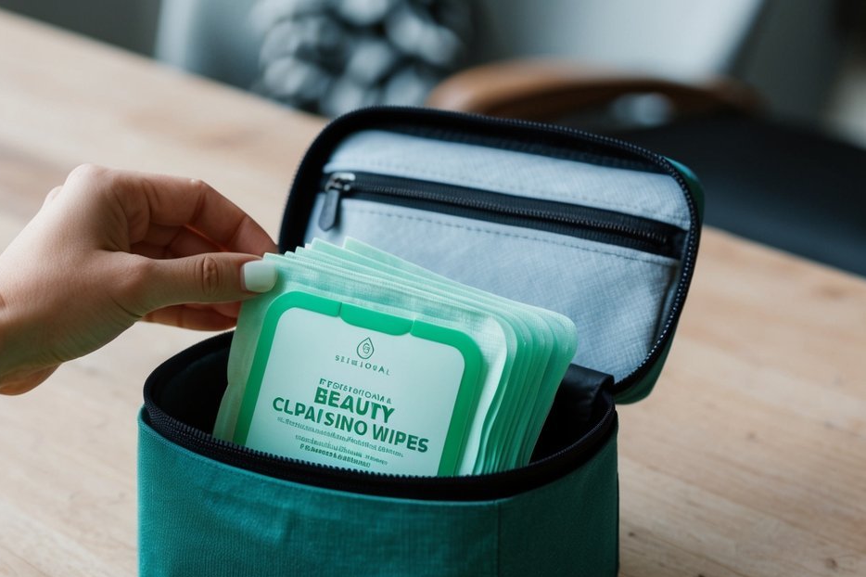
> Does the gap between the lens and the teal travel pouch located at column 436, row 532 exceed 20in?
Yes
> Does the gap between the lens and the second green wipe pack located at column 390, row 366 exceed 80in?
No
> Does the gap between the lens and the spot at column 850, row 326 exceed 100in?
No
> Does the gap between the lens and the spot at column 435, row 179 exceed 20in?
Yes
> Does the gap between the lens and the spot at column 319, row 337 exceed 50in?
No
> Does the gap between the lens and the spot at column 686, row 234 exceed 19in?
Yes
